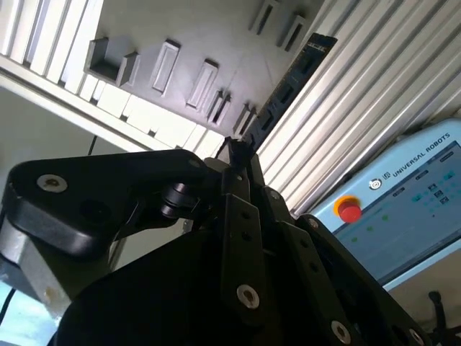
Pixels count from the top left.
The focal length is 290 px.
<question>I'm wondering whether the red button is less wide than 6.6 cm. Answer yes or no.</question>
<answer>Yes.</answer>
